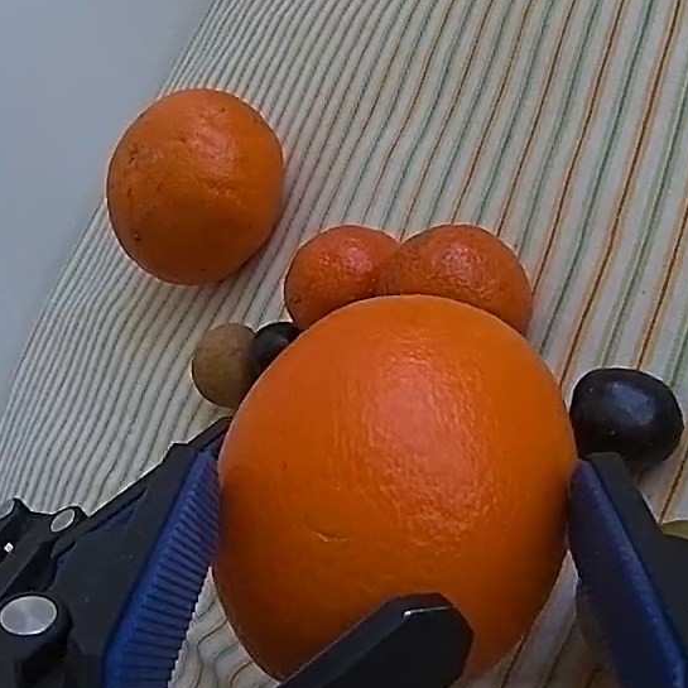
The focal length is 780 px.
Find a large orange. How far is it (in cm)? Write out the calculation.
Location: (193, 174)
Edges: (195, 88), (195, 284)
Size in the image = 284 - 88 = 196 px
True size ≈ 6.9 cm
Distance = focal length × true size / size in the image = 780 × 6.9 / 196 = 27.5 cm
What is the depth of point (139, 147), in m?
0.262
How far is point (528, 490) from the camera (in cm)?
10.8
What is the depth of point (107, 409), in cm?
30.0
